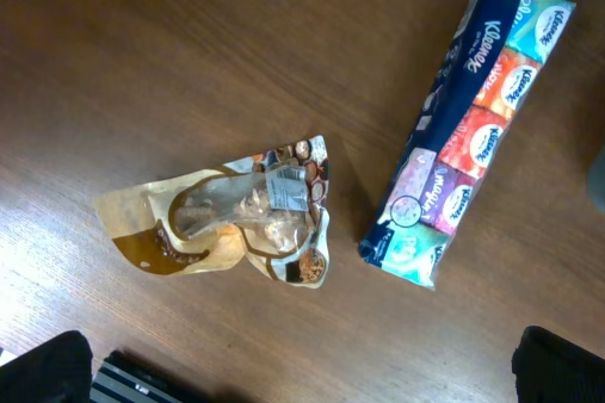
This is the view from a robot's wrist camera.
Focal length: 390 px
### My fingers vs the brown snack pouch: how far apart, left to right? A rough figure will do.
left by 8 cm

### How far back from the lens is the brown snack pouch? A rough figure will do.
around 36 cm

